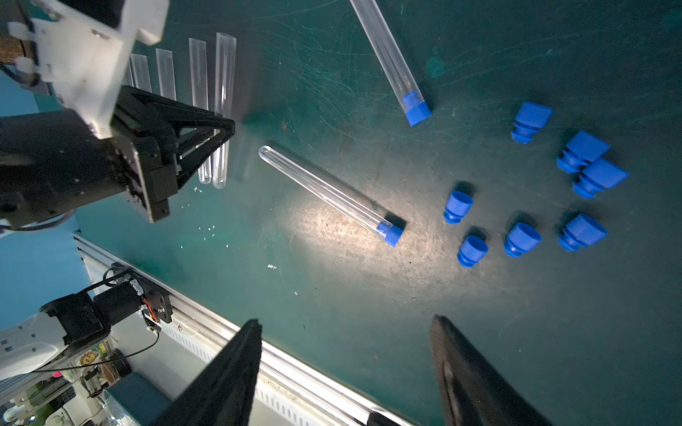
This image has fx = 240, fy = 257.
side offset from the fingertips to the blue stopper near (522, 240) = Right: 4.6 inches
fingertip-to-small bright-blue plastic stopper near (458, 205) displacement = Right: 3.2 inches / up: 0.4 inches / forward: 3.4 inches
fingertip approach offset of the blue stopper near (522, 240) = 2.6 inches
